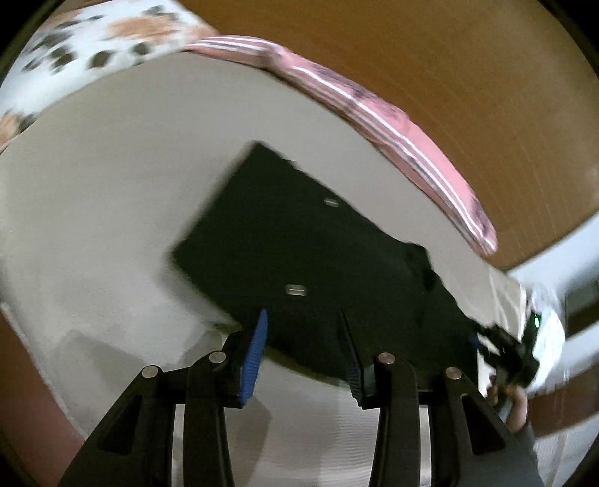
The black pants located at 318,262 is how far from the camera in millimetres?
About 209 mm.

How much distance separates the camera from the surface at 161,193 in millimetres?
About 199 mm.

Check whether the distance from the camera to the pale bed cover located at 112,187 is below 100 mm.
No.

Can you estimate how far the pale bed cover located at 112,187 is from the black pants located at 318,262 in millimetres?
About 225 mm.

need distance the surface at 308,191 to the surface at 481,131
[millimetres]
About 687 mm.

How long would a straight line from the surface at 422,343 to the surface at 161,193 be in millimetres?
About 379 mm.

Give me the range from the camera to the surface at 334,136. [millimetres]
About 424 mm.

